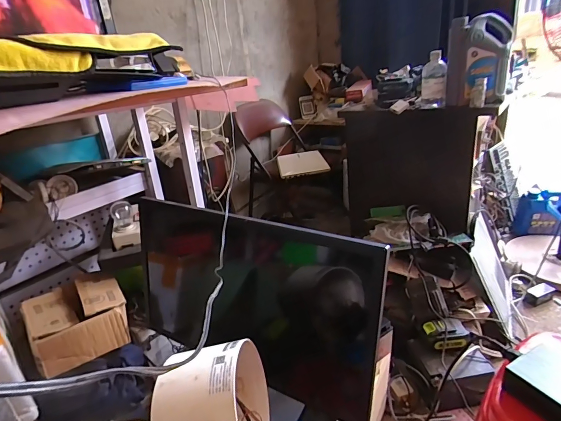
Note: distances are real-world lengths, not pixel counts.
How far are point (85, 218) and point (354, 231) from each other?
1.088 metres

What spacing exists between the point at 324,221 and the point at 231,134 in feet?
2.674

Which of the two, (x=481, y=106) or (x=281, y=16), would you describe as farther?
(x=281, y=16)

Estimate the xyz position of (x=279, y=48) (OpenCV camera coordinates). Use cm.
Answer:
(-0.5, -102.7, 216.3)

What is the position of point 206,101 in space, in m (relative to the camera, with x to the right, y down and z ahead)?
(-0.207, -0.306, 0.962)

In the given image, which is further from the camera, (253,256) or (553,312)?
(253,256)

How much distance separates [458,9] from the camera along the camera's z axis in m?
1.915

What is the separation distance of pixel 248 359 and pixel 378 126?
1.129m

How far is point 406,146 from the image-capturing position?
1335 millimetres

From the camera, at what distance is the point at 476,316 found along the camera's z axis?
107.3 cm

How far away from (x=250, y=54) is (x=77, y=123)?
1053 millimetres

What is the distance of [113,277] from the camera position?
3.214 feet

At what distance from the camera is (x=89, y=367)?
832mm

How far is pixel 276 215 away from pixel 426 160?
1047 millimetres

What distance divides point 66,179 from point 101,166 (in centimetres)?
11.0

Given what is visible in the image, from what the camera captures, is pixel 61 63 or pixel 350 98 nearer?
pixel 61 63

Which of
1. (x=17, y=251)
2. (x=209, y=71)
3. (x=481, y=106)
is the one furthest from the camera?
(x=209, y=71)

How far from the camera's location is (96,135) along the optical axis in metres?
1.290

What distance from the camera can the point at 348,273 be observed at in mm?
752

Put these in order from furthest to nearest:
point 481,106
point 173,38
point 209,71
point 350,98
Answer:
point 350,98 → point 209,71 → point 173,38 → point 481,106

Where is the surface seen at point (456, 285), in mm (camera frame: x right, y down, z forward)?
(593, 251, 1151)

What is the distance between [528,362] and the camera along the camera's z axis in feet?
1.751

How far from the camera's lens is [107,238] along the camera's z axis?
989mm
